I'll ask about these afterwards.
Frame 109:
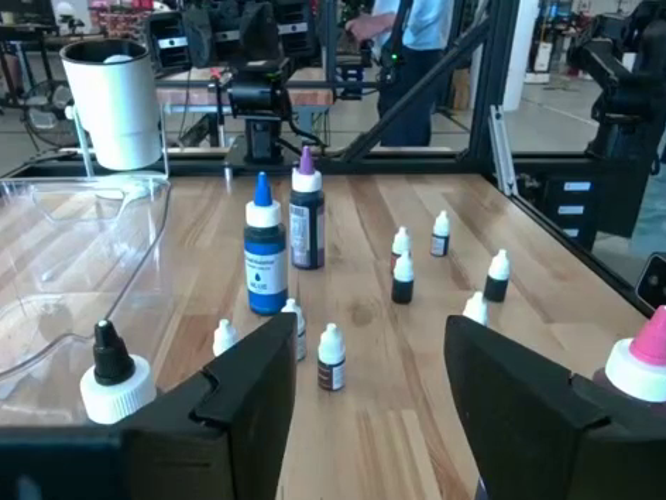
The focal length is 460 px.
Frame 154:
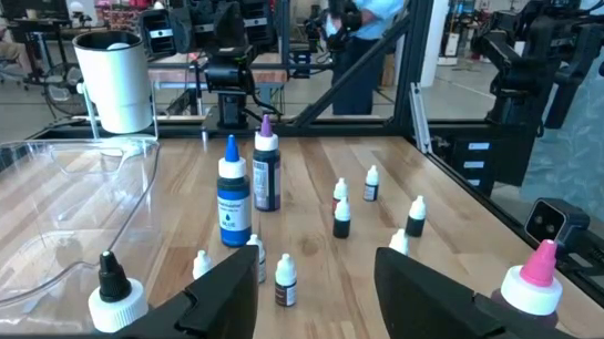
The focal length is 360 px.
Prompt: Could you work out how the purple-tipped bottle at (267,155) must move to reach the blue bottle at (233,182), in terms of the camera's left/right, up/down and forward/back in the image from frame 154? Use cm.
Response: Left: 3.0 cm; down: 3.6 cm; back: 7.3 cm

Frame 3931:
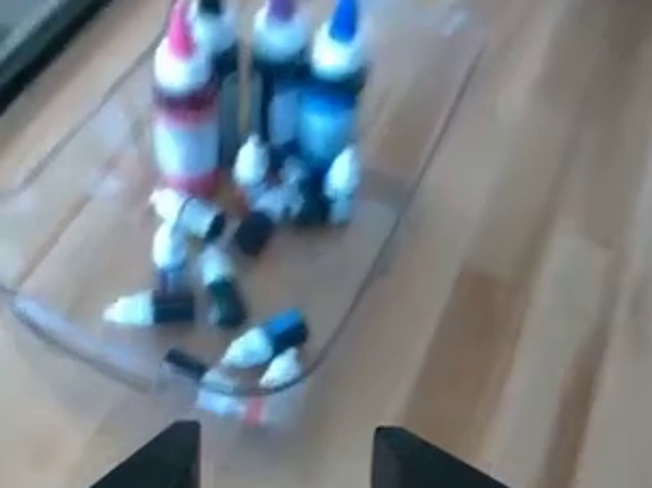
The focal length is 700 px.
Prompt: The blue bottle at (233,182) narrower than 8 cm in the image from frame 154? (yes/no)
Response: Yes

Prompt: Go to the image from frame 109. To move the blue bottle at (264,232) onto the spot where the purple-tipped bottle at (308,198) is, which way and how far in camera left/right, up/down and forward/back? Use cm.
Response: Right: 3.0 cm; up: 3.6 cm; forward: 7.3 cm

